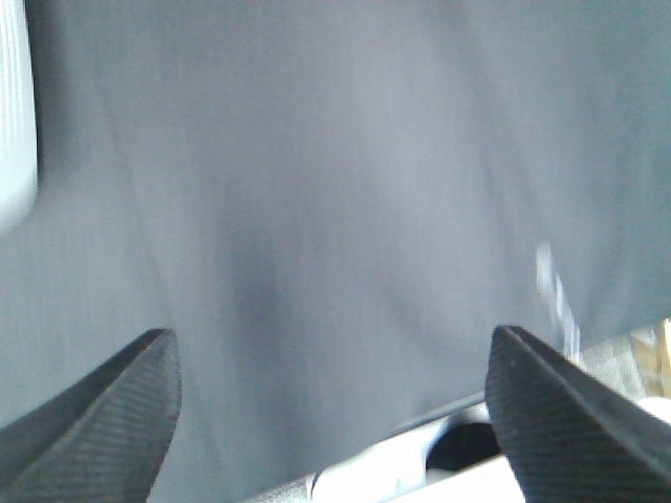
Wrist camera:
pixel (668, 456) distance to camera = 0.07 m
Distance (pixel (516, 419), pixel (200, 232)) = 0.33 m
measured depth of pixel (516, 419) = 0.11 m
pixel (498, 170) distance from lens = 0.44 m
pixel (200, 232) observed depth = 0.40 m
